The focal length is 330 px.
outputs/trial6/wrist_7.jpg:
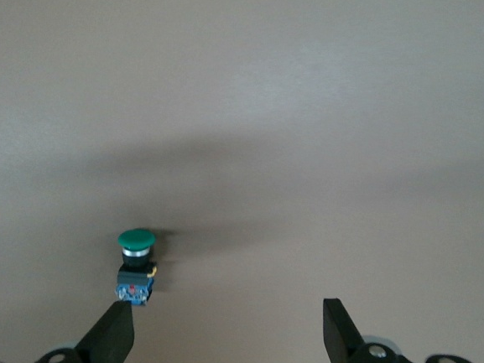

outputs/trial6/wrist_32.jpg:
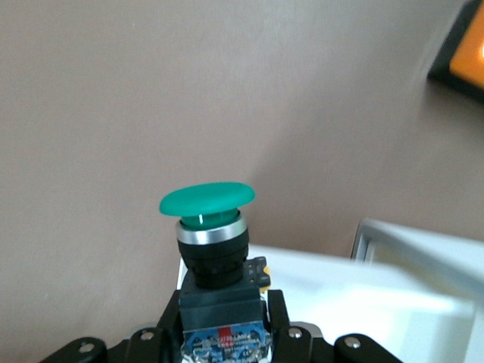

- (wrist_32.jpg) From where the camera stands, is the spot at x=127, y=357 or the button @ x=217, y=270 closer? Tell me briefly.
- Going with the spot at x=127, y=357.
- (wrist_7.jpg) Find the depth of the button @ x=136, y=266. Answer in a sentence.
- It's roughly 35.8 centimetres from the lens.
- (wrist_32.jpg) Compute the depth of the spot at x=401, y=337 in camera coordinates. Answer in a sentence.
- That's 26.6 centimetres.
